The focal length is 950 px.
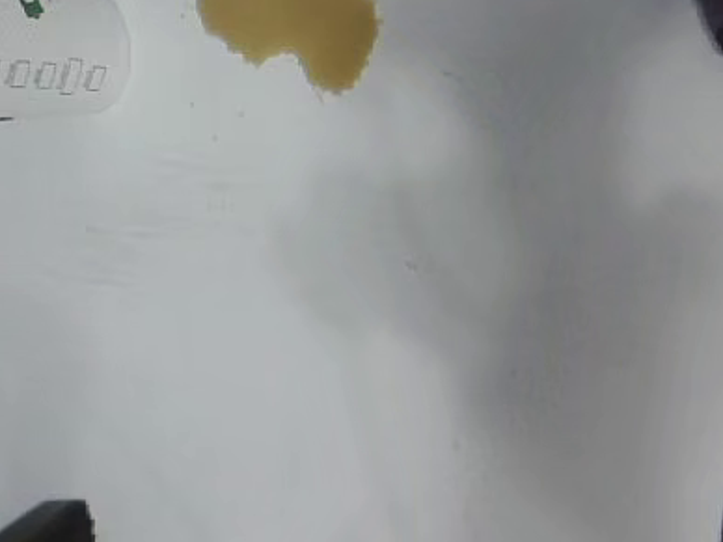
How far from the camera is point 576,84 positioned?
315mm

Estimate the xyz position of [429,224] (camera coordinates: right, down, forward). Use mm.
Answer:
(25, -17, 352)

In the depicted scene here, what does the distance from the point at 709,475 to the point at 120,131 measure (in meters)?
0.303

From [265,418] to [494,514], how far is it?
114 millimetres

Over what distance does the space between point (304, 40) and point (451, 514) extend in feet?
0.634

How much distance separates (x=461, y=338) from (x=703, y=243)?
3.66 inches

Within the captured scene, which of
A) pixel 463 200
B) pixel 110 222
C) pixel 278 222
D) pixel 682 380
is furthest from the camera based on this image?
pixel 110 222

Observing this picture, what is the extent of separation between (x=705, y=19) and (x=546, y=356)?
11.8cm

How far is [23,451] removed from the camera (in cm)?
51.0

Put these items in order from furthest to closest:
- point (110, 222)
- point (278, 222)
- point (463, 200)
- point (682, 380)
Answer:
point (110, 222) → point (278, 222) → point (463, 200) → point (682, 380)

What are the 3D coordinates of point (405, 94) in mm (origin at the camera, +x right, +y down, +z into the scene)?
(16, -65, 356)

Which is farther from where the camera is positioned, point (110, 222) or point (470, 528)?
point (110, 222)

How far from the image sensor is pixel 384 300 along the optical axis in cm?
36.6

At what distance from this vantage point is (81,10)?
42.7 centimetres

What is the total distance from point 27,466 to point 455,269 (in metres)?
0.285

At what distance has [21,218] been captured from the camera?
50.5 centimetres

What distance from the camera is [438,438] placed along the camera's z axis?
35.2 centimetres

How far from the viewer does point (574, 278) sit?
0.318 metres

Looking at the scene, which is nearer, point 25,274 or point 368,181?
point 368,181

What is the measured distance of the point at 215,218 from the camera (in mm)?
420

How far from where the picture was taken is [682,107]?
11.59 inches

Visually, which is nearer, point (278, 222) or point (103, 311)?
point (278, 222)

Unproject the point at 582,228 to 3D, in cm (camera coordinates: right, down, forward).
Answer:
(7.3, -1.4, 31.6)
